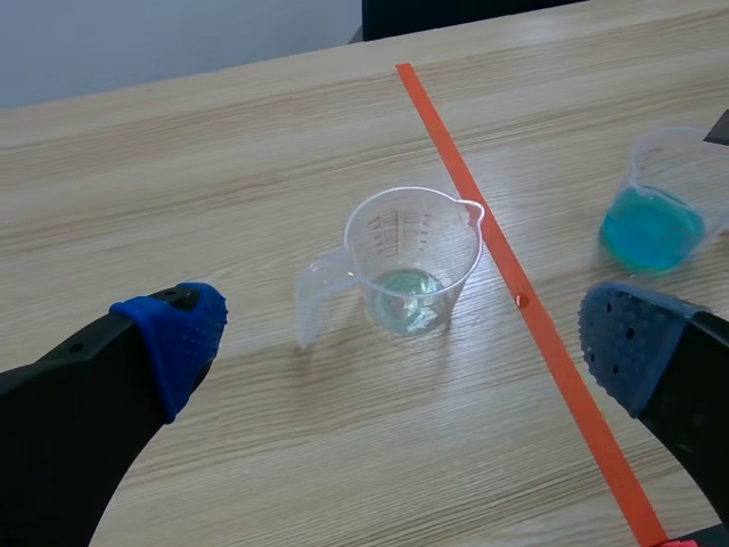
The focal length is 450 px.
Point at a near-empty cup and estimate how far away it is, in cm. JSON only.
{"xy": [406, 267], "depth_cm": 39.0}
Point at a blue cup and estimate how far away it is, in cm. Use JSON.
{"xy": [652, 215], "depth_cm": 33.5}
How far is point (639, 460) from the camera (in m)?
0.304
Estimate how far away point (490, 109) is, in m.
0.501
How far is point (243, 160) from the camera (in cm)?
47.3
